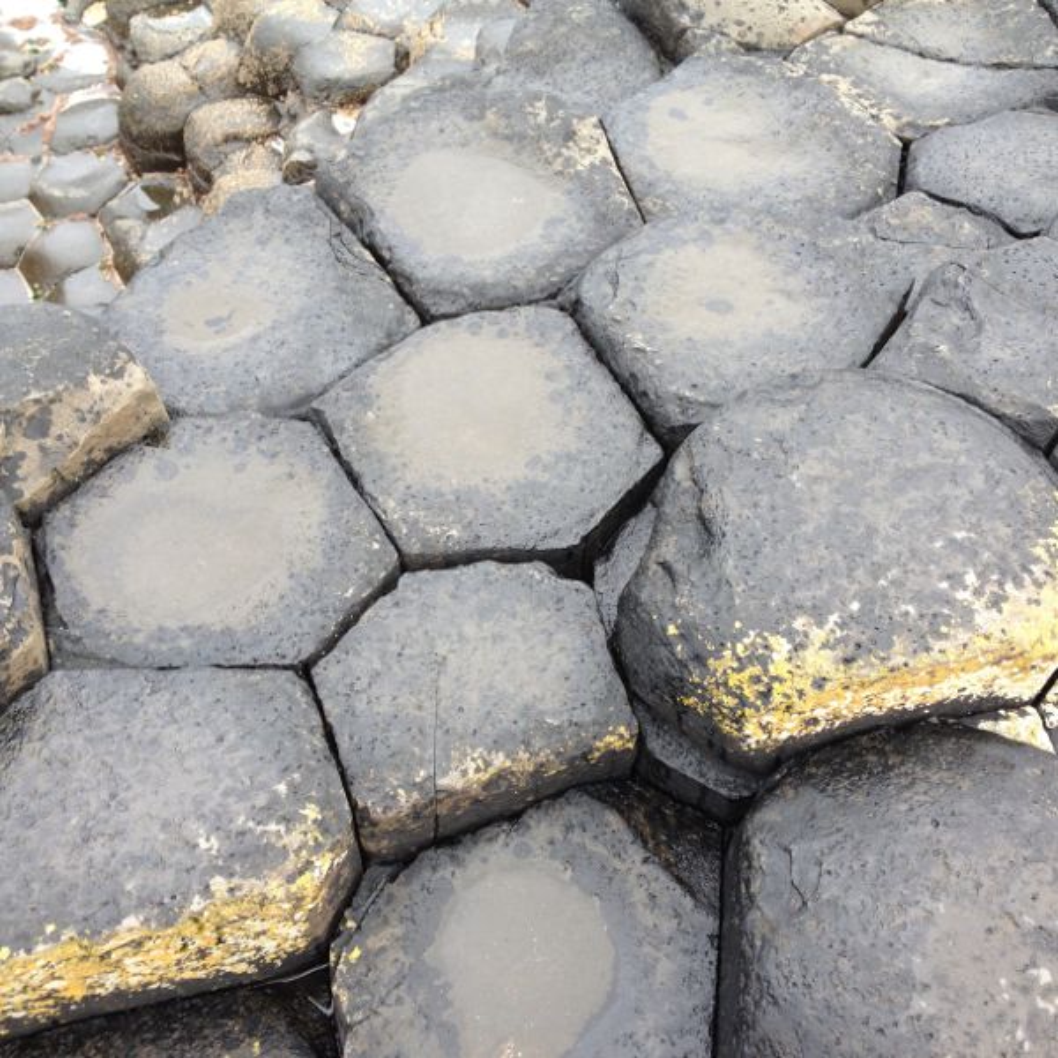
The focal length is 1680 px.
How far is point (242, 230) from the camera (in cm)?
258.8
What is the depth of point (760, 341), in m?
2.338
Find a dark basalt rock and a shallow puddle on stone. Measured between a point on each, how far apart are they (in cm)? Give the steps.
Dark basalt rock: at (214, 549), depth: about 217.8 cm
Shallow puddle on stone: at (473, 205), depth: about 258.6 cm
Offset in the image plane: about 61.5 cm
Depth offset = 258.6 - 217.8 = 40.8 cm
Distance = sqrt(offset in the image plane^2 + depth offset^2) = sqrt(61.5^2 + 40.8^2) = 73.8 cm
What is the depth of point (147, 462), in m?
2.248
